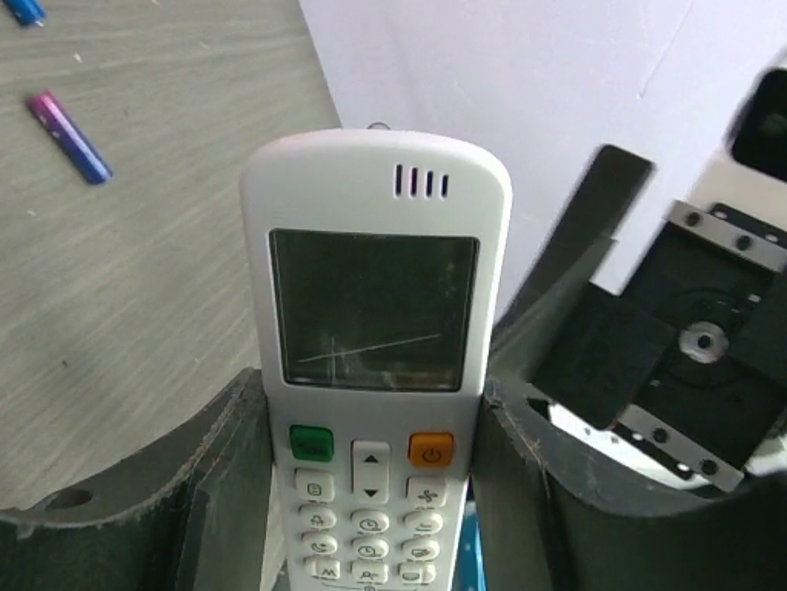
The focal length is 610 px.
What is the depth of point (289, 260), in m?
0.10
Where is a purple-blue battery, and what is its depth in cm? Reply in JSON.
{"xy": [43, 105], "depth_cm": 24.6}
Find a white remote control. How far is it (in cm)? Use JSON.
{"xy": [375, 228], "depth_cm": 10.1}
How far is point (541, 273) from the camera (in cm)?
21.4
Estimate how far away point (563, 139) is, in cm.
64.3
